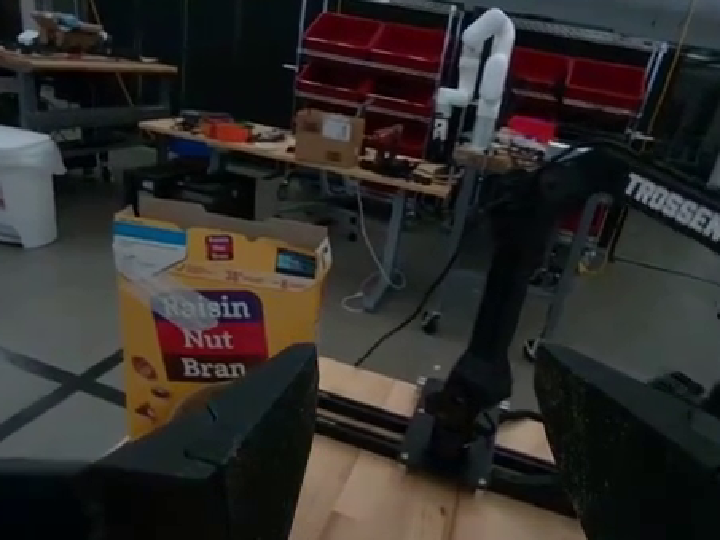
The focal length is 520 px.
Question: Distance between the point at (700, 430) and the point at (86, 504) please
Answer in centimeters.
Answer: approx 7.0 cm

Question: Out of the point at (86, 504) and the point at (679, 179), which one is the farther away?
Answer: The point at (679, 179) sits farther back.

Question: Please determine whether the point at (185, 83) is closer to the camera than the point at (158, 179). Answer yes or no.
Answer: No.

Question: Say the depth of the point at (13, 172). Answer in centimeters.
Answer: Depth: 287.5 cm.

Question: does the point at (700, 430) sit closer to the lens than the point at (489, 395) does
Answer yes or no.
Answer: Yes.

